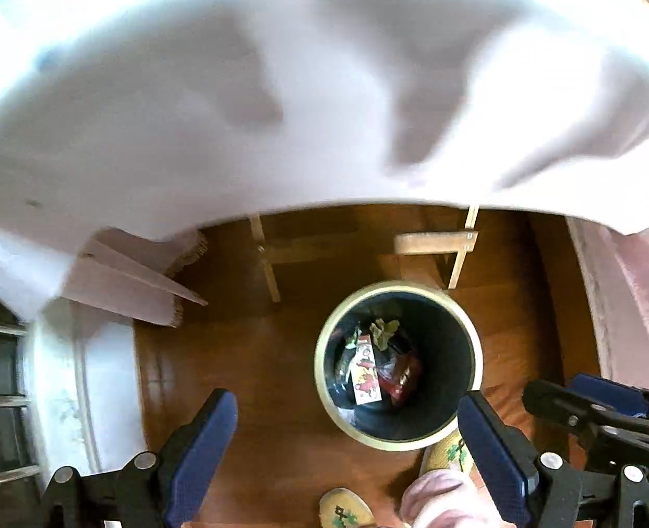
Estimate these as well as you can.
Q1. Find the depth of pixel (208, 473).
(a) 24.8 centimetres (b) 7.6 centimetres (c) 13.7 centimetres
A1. b

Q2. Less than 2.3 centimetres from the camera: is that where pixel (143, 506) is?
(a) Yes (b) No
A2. b

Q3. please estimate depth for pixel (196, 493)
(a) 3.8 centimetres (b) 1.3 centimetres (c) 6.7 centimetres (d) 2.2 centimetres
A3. c

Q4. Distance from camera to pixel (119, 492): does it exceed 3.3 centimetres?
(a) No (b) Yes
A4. b

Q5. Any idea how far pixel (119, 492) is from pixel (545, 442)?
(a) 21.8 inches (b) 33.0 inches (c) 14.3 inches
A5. b

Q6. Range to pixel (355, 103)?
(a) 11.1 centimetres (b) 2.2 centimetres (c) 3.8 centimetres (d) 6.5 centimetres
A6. a

